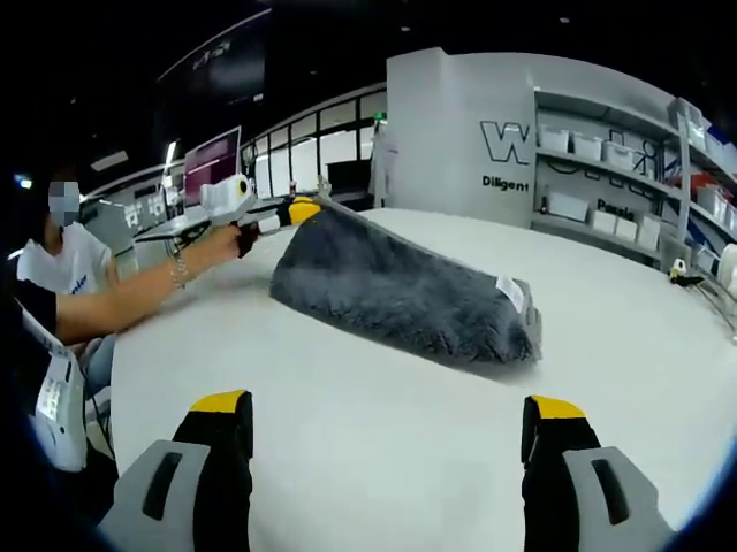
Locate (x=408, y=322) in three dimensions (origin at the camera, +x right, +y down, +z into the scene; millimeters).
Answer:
(29, 37, 255)

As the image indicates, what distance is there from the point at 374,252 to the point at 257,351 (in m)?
0.187

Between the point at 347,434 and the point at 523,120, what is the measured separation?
279.8cm

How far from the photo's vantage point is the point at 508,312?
0.224 metres

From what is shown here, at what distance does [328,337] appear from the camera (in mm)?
271

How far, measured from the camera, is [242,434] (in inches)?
2.76

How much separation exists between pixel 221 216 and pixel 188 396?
0.841ft

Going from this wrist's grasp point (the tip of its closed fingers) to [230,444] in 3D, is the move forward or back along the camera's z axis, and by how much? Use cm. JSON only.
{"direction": "back", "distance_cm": 7.1}

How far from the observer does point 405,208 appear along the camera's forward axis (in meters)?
2.722

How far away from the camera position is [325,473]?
128 millimetres

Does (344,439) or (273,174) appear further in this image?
(273,174)

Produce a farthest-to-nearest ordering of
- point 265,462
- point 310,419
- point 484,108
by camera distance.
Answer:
point 484,108 → point 310,419 → point 265,462

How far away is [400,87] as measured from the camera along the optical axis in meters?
2.156

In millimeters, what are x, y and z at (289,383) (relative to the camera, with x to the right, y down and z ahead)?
(-85, 90, 205)

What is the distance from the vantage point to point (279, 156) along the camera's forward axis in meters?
4.573

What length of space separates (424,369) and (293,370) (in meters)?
0.129

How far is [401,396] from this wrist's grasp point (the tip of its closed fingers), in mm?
77

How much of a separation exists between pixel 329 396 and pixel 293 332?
111mm

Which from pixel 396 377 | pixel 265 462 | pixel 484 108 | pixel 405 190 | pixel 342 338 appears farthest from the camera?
pixel 405 190

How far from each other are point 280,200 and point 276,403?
309mm

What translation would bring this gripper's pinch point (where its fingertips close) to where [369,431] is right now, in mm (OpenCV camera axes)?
(-20, 54, 35)

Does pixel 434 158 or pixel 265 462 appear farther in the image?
pixel 434 158

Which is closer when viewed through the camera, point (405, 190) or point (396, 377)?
point (396, 377)

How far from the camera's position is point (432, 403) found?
18.6cm

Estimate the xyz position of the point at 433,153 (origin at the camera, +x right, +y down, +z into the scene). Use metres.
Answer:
(0.582, -1.482, 2.354)

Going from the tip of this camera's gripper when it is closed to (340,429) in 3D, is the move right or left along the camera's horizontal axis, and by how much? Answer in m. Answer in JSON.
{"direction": "left", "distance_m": 0.042}

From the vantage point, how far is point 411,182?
2.577m
